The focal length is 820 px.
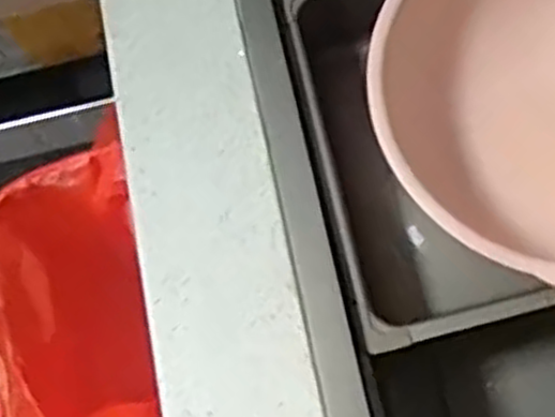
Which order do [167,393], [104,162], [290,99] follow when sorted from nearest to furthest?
[167,393] < [290,99] < [104,162]

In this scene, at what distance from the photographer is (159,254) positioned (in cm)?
51.7

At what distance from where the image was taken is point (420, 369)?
64.0 centimetres

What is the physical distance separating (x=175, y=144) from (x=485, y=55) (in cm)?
22.3

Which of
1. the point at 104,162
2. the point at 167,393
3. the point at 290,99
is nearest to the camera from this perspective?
the point at 167,393

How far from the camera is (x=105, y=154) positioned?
0.67 m

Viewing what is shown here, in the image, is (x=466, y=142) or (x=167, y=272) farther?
(x=466, y=142)

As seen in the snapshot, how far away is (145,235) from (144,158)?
0.05 meters

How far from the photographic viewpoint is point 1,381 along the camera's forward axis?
2.121 ft

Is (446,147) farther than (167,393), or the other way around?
(446,147)

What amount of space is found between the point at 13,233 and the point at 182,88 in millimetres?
222

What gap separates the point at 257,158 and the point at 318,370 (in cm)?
13.7

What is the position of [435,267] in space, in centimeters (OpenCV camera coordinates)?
(11.5, 4.3, 59.7)

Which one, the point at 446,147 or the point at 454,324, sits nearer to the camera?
the point at 454,324

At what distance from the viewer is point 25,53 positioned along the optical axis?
0.80 metres

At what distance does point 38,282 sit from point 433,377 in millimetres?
316

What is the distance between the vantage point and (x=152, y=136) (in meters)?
0.54

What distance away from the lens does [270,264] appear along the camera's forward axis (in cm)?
50.8

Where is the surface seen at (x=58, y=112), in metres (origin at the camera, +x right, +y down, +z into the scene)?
(-0.204, -0.091, 0.785)

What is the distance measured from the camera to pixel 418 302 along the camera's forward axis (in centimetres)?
56.7

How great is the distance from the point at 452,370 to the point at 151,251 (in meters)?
0.27

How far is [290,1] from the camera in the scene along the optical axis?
58.0cm

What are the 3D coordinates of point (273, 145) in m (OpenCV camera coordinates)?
(-0.002, -0.041, 0.533)
